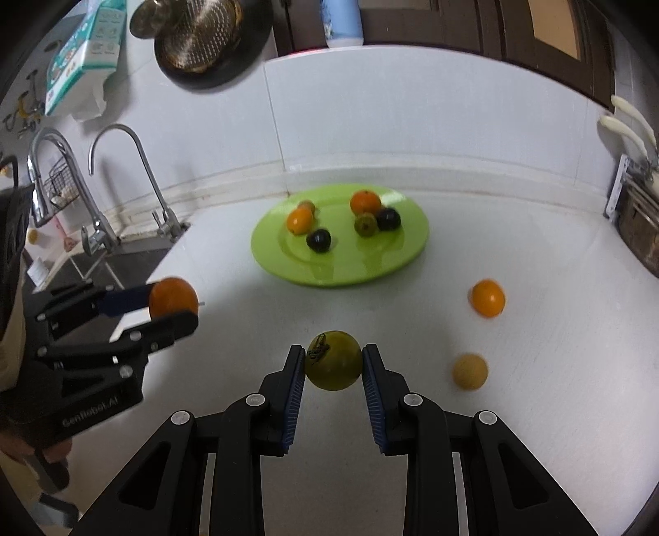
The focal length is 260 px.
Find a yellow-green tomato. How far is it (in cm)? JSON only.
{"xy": [333, 361], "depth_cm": 11.0}
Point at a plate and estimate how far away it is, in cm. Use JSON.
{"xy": [407, 256], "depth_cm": 24.5}
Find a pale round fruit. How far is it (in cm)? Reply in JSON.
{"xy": [470, 371], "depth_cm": 15.1}
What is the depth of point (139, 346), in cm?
9.6
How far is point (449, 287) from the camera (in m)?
0.234
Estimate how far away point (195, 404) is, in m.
0.174
